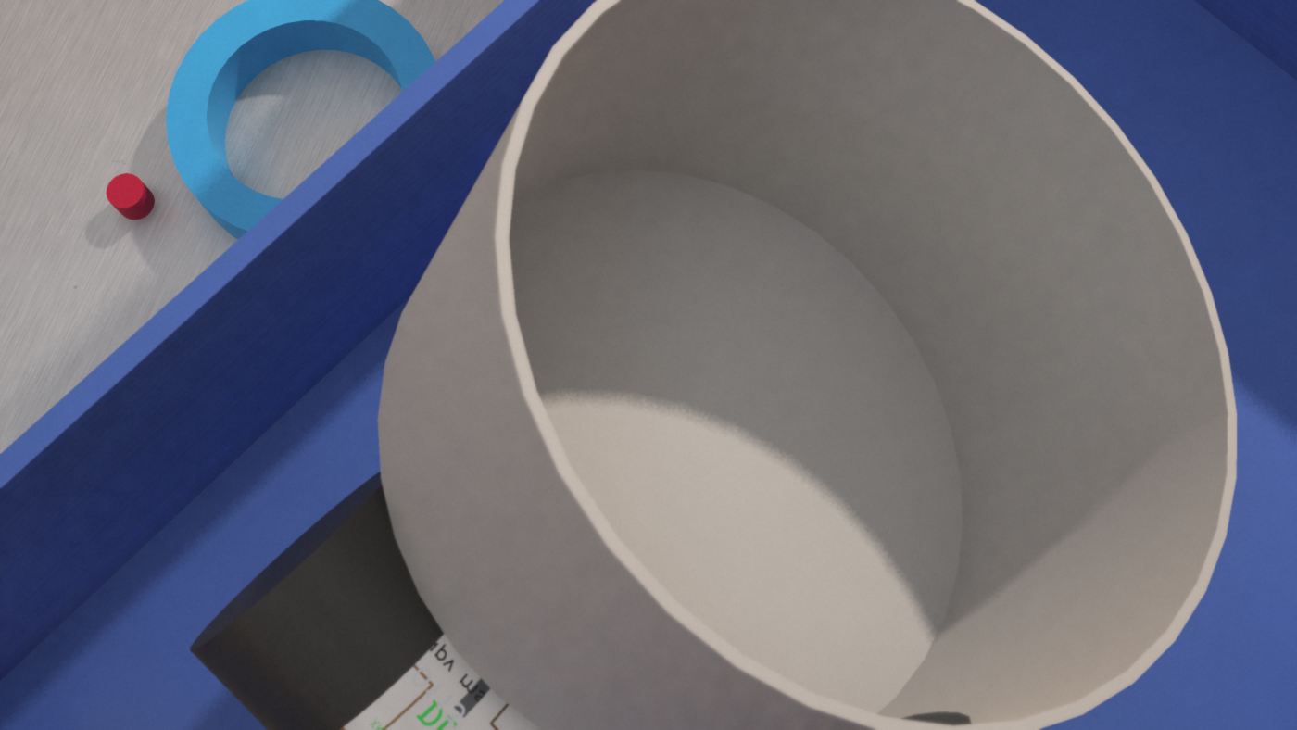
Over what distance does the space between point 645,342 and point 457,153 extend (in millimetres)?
107

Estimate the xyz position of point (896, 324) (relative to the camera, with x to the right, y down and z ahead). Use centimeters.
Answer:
(8.3, -1.3, 47.2)

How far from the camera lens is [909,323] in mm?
470

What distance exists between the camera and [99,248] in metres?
0.555

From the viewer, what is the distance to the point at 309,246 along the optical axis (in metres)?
0.449

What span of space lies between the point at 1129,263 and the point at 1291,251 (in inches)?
7.63

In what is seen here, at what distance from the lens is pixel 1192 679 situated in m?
0.504

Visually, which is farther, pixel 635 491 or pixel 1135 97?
pixel 1135 97

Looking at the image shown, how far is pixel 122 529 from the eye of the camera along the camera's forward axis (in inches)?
19.49

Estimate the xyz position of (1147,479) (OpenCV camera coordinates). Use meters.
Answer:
(0.134, 0.031, 0.379)

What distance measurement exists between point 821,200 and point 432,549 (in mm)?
181

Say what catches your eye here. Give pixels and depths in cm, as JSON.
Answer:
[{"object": "cap", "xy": [130, 196], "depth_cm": 54.7}]

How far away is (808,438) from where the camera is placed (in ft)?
1.445

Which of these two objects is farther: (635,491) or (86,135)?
(86,135)

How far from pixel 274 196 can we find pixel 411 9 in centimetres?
9.7

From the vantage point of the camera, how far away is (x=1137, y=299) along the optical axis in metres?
0.392

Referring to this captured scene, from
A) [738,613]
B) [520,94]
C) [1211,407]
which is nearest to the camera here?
[1211,407]

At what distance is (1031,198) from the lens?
0.411 meters
